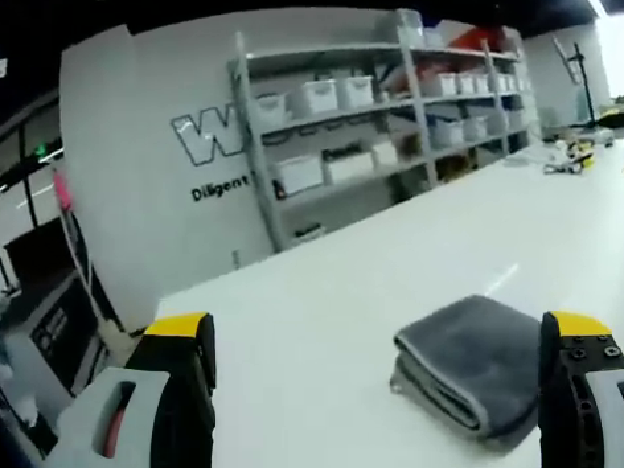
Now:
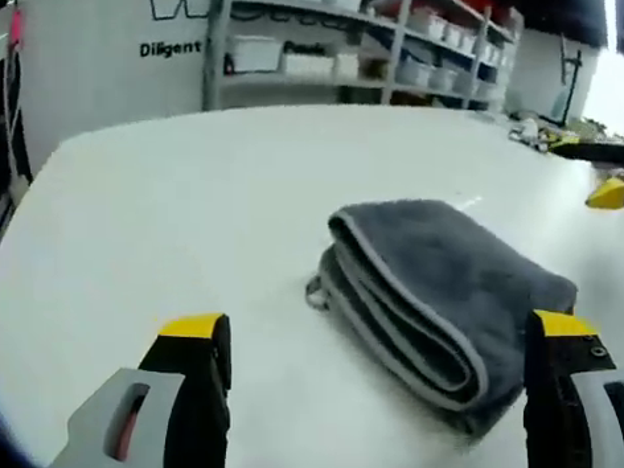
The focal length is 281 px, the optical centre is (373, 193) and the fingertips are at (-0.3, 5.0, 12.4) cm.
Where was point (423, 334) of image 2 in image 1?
[454, 398]
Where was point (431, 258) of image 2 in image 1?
[459, 348]
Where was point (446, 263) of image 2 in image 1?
[468, 349]
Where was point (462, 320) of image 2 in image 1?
[476, 385]
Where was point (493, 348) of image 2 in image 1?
[497, 397]
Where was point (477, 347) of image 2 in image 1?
[483, 401]
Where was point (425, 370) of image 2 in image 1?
[459, 417]
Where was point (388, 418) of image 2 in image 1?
[444, 449]
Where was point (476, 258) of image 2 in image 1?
[494, 337]
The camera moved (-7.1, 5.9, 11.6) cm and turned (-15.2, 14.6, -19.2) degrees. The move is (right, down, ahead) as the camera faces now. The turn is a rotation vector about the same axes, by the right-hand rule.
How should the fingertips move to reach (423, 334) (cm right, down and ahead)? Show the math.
Match in image 1: (454, 398)
Lens distortion: significant, but it mostly cancels in the depth
Corrected for the turn = (454, 398) rotated by (15.2, -14.6, 19.2) degrees = (326, 301)
Disparity in x = 326 − 423 = -97 px
Pixels from centre = 326 − 373 = -47 px
Depth = (focal length × move right − pixels from centre × move ahead) ÷ disparity = (281 × (-7.1) − (-47) × 11.6) ÷ (-97) = (-1995.1 − (-545.2)) ÷ (-97) = -1449.9 ÷ (-97) = 14.9 cm
Right of the camera ≈ 3.0 cm
Down from the camera ≈ 8.4 cm
Offset = (right, down, depth) − fingertips = (3.0, 8.4, 14.9) − (-0.3, 5.0, 12.4) = (3.3, 3.4, 2.5) cm
Between the fingers? no
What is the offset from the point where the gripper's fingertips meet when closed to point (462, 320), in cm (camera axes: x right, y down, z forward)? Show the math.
Match in image 1: (476, 385)
Lens distortion: significant, but it mostly cancels in the depth
Corrected for the turn = (476, 385) rotated by (15.2, -14.6, 19.2) degrees = (347, 295)
Disparity in x = 347 − 462 = -115 px
Pixels from centre = 347 − 373 = -26 px
Depth = (focal length × move right − pixels from centre × move ahead) ÷ disparity = (281 × (-7.1) − (-26) × 11.6) ÷ (-115) = (-1995.1 − (-301.6)) ÷ (-115) = -1693.5 ÷ (-115) = 14.7 cm
Right of the camera ≈ 5.2 cm
Down from the camera ≈ 7.4 cm
Offset = (right, down, depth) − fingertips = (5.2, 7.4, 14.7) − (-0.3, 5.0, 12.4) = (5.5, 2.4, 2.3) cm
Between the fingers? no
